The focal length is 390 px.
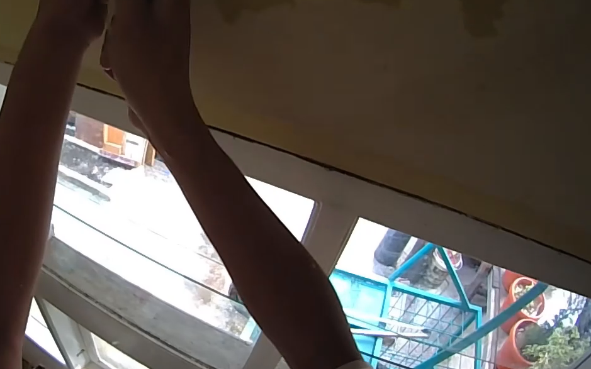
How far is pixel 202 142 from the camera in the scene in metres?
0.222

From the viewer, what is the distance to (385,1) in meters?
0.255

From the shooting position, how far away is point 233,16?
293mm

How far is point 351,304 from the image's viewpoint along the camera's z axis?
1807mm

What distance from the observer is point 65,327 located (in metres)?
1.143

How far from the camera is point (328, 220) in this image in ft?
1.407

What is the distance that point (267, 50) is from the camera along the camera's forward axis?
1.009 ft

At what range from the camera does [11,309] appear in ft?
0.678
